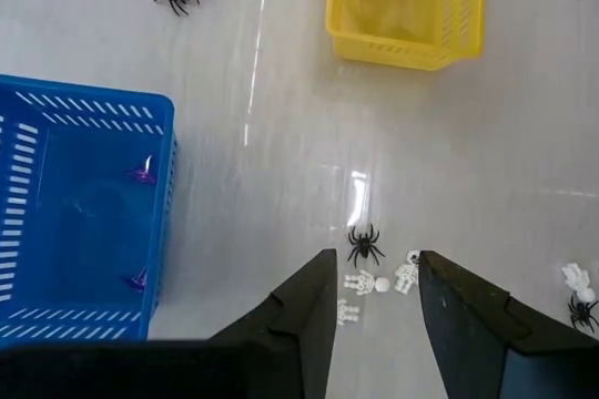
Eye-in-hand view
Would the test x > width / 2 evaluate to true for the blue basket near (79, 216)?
no
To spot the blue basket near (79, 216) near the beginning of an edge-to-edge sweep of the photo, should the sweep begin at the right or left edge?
left
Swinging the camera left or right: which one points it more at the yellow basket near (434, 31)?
right
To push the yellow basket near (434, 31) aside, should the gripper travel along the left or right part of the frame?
right
